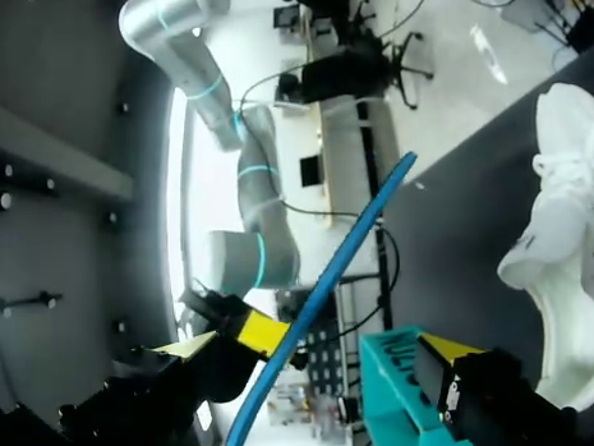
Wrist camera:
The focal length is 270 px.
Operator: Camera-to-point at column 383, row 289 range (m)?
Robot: 3.03
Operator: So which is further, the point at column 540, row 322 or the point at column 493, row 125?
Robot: point at column 493, row 125
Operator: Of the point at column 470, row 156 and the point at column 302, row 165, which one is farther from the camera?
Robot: point at column 302, row 165
